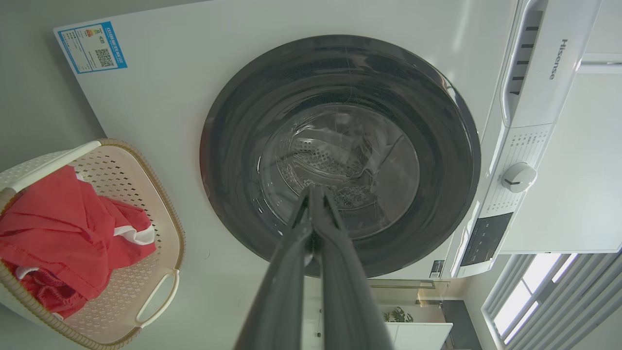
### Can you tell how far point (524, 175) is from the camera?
39.8 centimeters

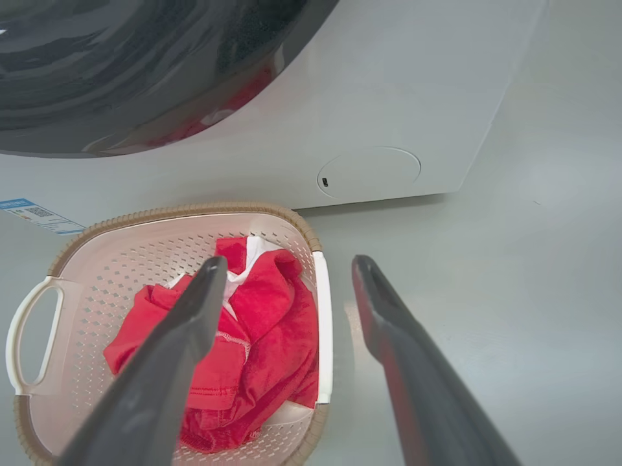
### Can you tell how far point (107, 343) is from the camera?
34.4 centimeters

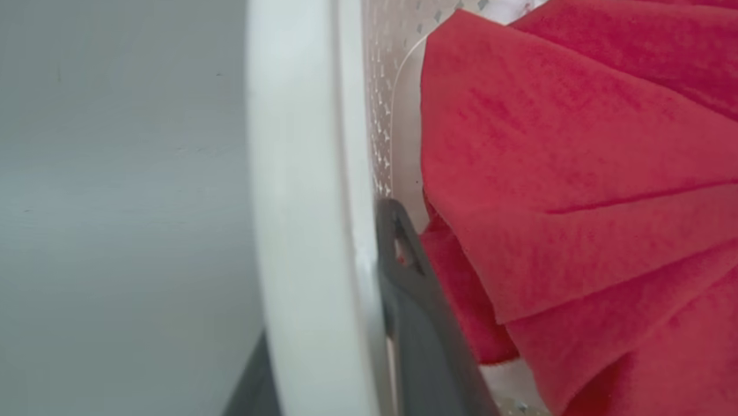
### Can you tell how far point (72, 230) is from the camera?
25.8 centimeters

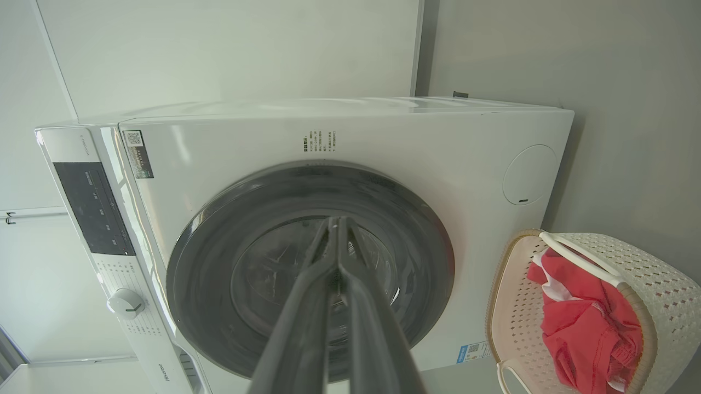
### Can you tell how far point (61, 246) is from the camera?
118.9 centimeters

